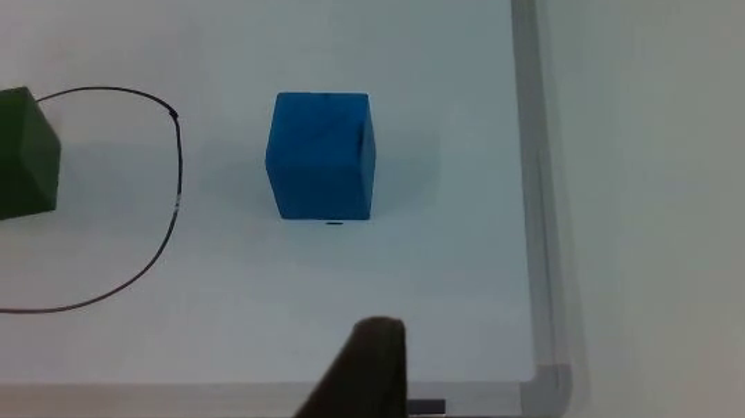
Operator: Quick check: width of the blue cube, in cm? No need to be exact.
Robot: 6 centimetres
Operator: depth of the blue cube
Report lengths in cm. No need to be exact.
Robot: 41 centimetres
